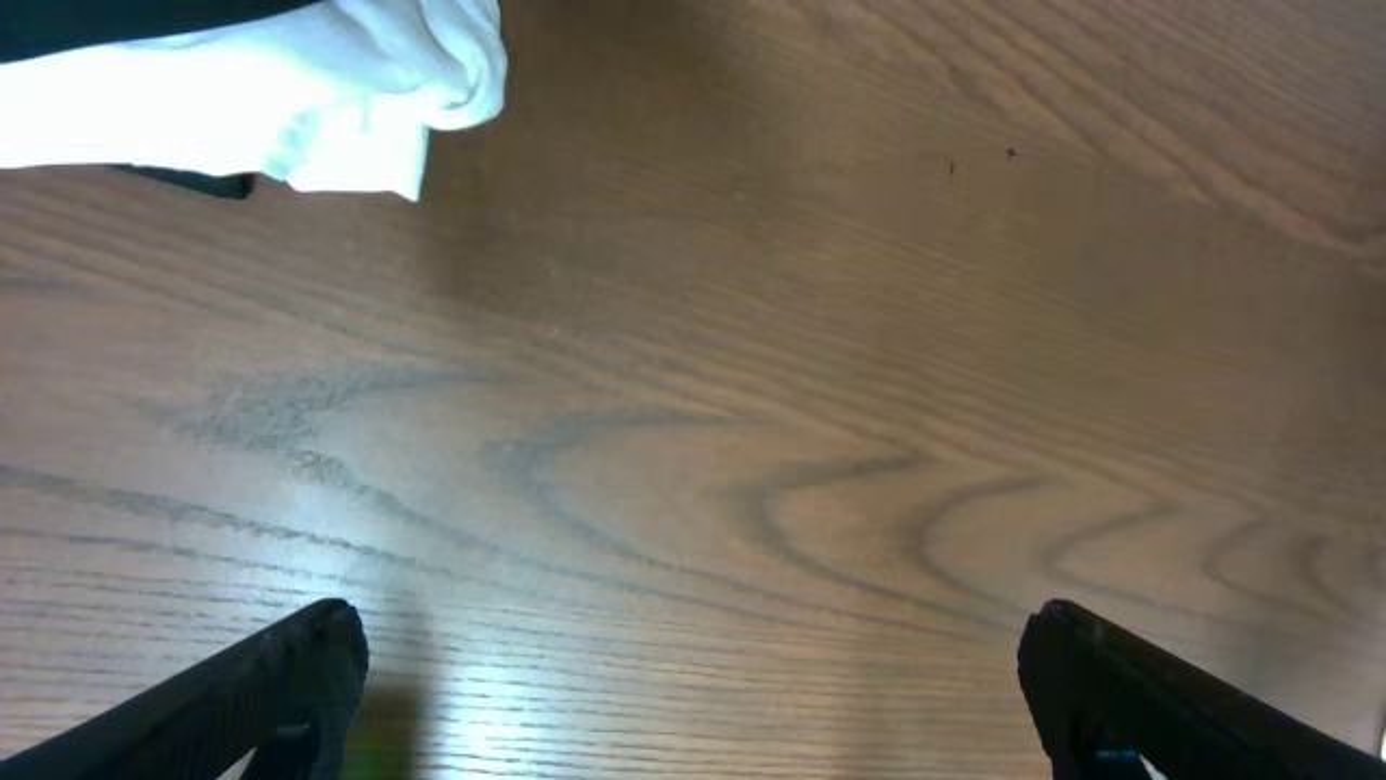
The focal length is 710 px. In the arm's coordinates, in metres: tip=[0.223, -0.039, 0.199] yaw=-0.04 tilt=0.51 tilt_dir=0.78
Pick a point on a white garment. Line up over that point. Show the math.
White garment: pixel (299, 96)
Going straight down, the gripper lands at: (513, 425)
Offset right in the picture ≈ -0.067 m
Offset up in the picture ≈ 0.108 m
Picture right, in the arm's axes = (cos(yaw), sin(yaw)) = (cos(-0.04), sin(-0.04)) = (0.999, -0.040)
Picture up, in the arm's axes = (-sin(yaw), cos(yaw)) = (0.040, 0.999)
Move = offset right * picture right + offset up * picture up = -0.067 * (0.999, -0.040) + 0.108 * (0.040, 0.999) = (-0.063, 0.111) m
New position = tip + move = (0.223, -0.039) + (-0.063, 0.111) = (0.160, 0.072) m
Length of the move = sqrt((-0.063)^2 + 0.111^2) = 0.128 m
Lined up before moving (within 0.02 m)? 0.128 >= 0.02, so no
